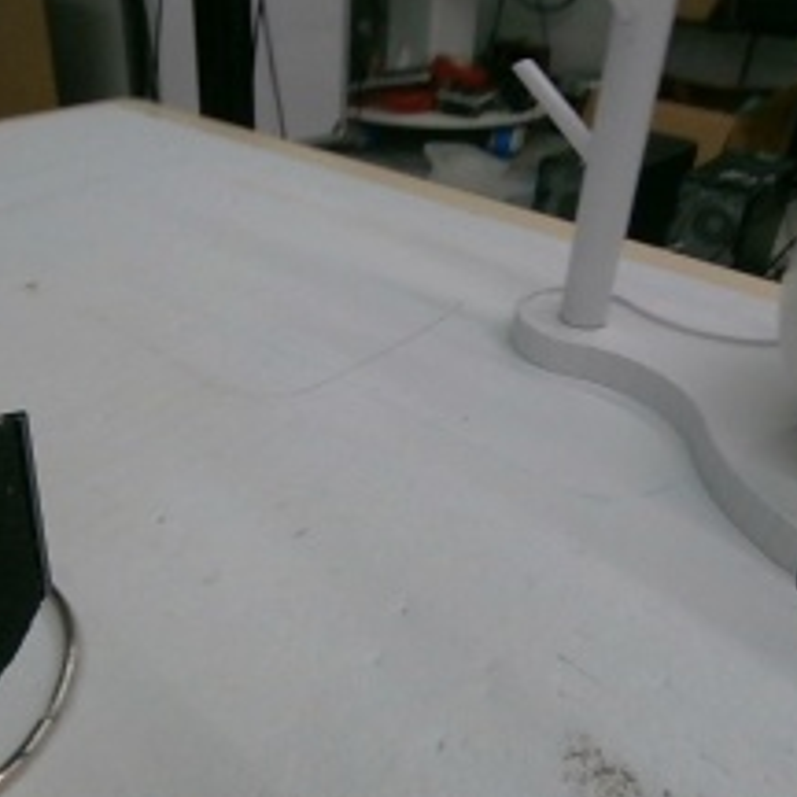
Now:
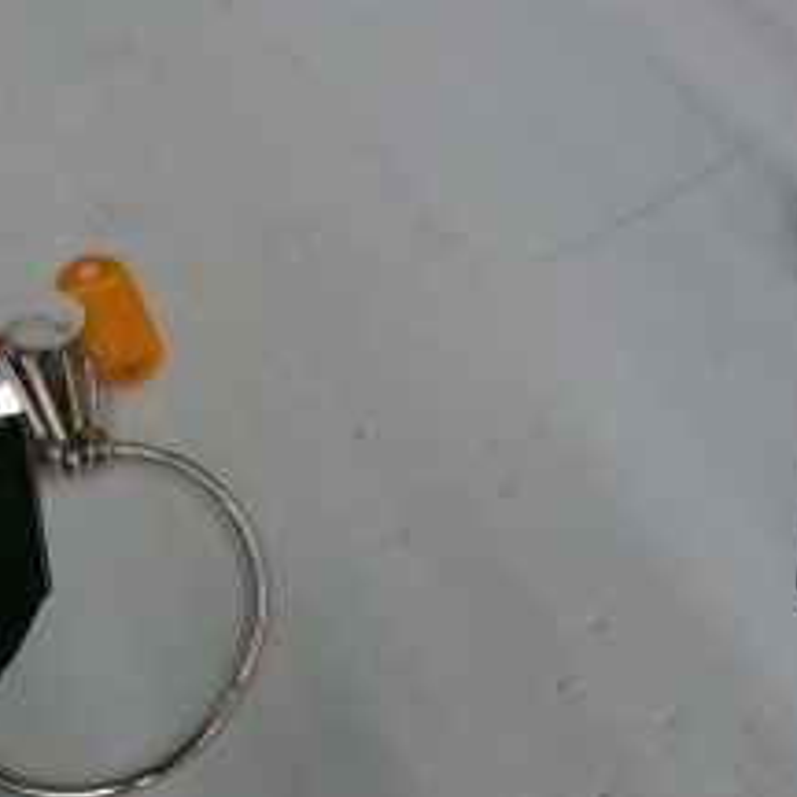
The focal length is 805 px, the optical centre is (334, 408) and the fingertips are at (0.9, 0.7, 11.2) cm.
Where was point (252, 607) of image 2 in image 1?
[65, 655]
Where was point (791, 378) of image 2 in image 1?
[531, 425]
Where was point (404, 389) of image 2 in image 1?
[199, 483]
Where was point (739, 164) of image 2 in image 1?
[452, 319]
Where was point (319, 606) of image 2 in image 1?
[133, 644]
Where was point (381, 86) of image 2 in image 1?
[164, 318]
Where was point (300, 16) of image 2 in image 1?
[97, 292]
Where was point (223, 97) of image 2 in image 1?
[33, 340]
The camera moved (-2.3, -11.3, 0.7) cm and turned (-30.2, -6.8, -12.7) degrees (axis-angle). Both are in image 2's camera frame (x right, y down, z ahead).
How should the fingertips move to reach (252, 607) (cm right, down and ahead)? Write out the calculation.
In image 1: (65, 655)
Lens distortion: small
With the camera's turn undone = (65, 655) rotated by (30.2, 6.8, 12.7) degrees = (170, 169)
Disparity in y = 169 − 607 = -438 px
Pixels from centre = 169 − 408 = -239 px
Depth = (focal length × move down − pixels from centre × move ahead) ÷ disparity = (805 × (-11.3) − (-239) × 0.7) ÷ (-438) = (-9096.5 − (-167.3)) ÷ (-438) = -8929.2 ÷ (-438) = 20.4 cm
Right of the camera = (x − centre x) × depth ÷ focal length = (252 − 334) × 20.4 ÷ 805 = -2.1 cm
Down from the camera = (y − centre y) × depth ÷ focal length = (607 − 408) × 20.4 ÷ 805 = 5.0 cm
From the fingertips = (right, down, depth) − fingertips = (-2.1, 5.0, 20.4) − (0.9, 0.7, 11.2) = (-3.0, 4.3, 9.2) cm
Between the fingers? no
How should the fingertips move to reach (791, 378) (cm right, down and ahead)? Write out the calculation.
In image 1: (531, 425)
Lens distortion: small
With the camera's turn undone = (531, 425) rotated by (30.2, 6.8, 12.7) degrees = (713, 24)
Disparity in y = 24 − 378 = -354 px
Pixels from centre = 24 − 408 = -384 px
Depth = (focal length × move down − pixels from centre × move ahead) ÷ disparity = (805 × (-11.3) − (-384) × 0.7) ÷ (-354) = (-9096.5 − (-268.8)) ÷ (-354) = -8827.7 ÷ (-354) = 24.9 cm
Right of the camera ≈ 14.3 cm
Down from the camera ≈ -0.9 cm
From the fingertips = (right, down, depth) − fingertips = (14.3, -0.9, 24.9) − (0.9, 0.7, 11.2) = (13.4, -1.6, 13.7) cm
Between the fingers? no
